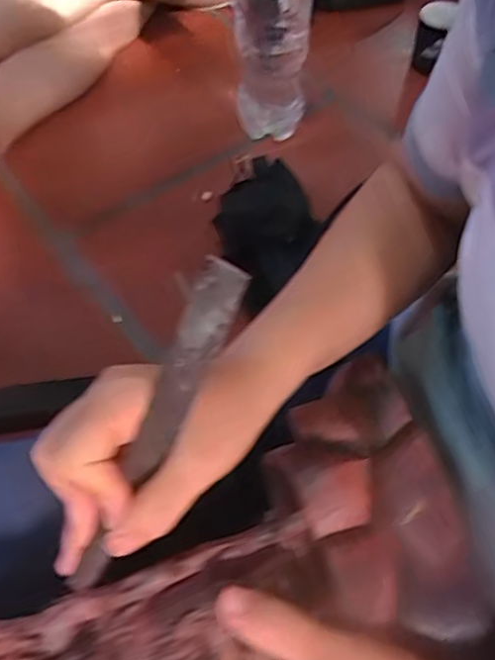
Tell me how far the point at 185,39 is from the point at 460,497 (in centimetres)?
97.3

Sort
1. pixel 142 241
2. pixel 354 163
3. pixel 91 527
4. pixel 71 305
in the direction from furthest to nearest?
pixel 354 163 → pixel 142 241 → pixel 71 305 → pixel 91 527

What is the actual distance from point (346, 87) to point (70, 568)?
85.2cm

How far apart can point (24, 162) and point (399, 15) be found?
0.733 meters

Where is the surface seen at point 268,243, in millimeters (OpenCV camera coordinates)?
(26, -104, 692)

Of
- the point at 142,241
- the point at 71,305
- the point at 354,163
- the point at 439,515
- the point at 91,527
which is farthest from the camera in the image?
the point at 354,163

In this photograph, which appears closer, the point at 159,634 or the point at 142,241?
the point at 159,634

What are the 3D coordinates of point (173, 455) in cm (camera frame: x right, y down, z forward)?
(-3.3, 5.7, 27.5)

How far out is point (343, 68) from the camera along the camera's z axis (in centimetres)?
94.5

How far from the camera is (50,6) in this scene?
2.827 ft

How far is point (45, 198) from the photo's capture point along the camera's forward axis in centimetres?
88.5

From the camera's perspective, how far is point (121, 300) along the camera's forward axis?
2.358ft

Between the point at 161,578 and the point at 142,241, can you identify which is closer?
the point at 161,578

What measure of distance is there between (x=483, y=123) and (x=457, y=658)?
10.81 inches

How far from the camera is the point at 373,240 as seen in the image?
1.146ft

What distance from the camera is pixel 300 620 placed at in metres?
0.283

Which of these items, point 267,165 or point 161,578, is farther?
point 267,165

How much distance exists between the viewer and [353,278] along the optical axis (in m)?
0.344

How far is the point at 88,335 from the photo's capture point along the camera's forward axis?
2.333 ft

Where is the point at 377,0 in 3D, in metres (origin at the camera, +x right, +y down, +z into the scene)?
(0.268, -0.682, 1.141)

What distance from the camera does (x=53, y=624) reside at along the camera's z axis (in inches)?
11.63

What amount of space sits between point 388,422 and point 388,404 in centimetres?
1.2

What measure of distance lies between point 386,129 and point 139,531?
809 millimetres
